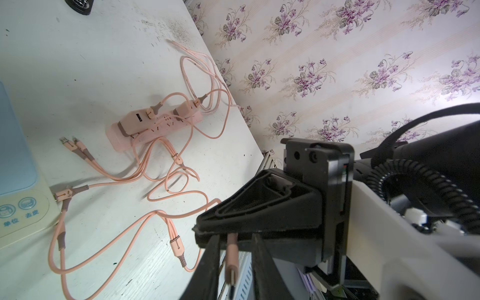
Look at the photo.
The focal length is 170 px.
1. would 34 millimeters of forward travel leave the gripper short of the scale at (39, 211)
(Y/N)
Y
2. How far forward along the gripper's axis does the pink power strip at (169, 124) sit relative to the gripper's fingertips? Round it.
About 29 centimeters
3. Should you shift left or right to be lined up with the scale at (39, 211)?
Left
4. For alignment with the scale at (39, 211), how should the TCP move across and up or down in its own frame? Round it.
22 centimeters to the left and 6 centimeters down
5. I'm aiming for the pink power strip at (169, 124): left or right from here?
Left
